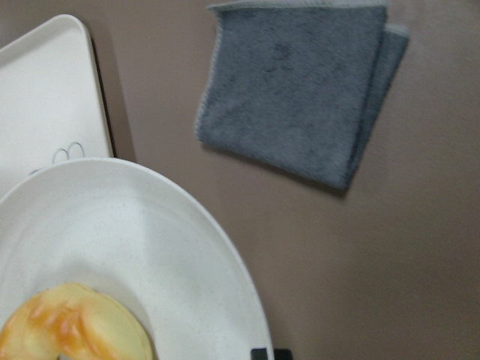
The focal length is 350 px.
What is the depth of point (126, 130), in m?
0.317
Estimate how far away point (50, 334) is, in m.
0.174
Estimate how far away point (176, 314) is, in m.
0.182
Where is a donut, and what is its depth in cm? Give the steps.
Position in the image: (72, 320)
Opposite edges: (7, 321), (137, 321)
Apparent span = 137 - 7 = 130 px
Actual span ≈ 6.8 cm
Distance from the camera = focal length × actual span / apparent span = 350 × 6.8 / 130 = 18.3 cm
